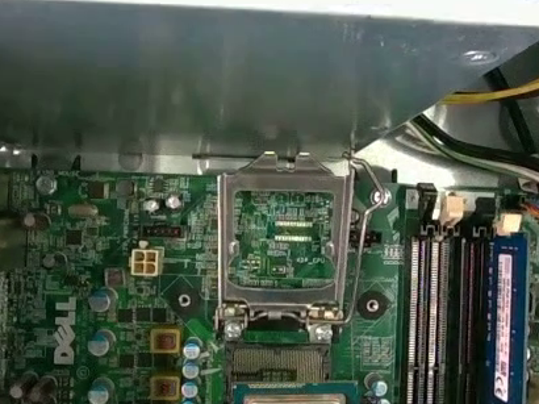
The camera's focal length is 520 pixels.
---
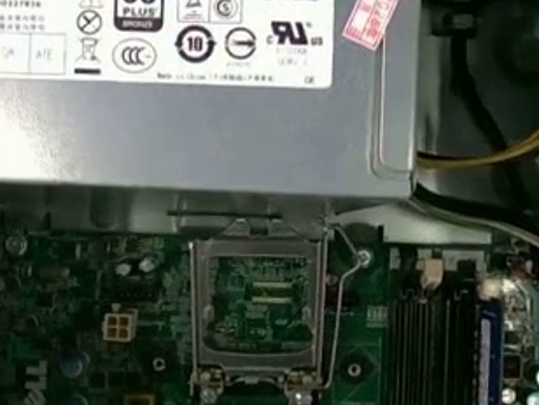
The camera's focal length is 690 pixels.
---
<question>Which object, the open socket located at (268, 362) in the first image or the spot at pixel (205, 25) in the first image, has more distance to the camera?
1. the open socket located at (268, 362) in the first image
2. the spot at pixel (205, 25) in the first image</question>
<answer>1. the open socket located at (268, 362) in the first image</answer>
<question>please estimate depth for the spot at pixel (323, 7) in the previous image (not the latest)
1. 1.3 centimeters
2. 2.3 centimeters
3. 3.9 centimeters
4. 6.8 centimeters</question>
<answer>4. 6.8 centimeters</answer>
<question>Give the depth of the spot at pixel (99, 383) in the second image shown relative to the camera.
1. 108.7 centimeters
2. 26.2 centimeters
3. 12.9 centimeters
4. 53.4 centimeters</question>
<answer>2. 26.2 centimeters</answer>
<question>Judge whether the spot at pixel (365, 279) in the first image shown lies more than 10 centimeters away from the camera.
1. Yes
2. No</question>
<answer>1. Yes</answer>
